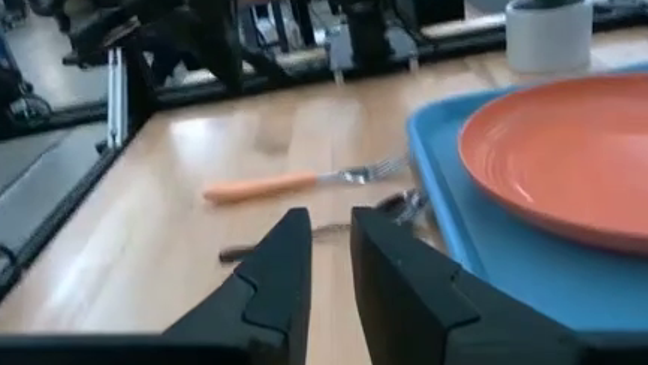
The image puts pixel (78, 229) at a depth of 461 mm.
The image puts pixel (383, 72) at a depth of 681 mm.
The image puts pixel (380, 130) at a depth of 531 mm.
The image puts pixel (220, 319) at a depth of 60 mm.
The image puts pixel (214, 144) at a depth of 576 mm.
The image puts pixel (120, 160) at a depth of 586 mm.
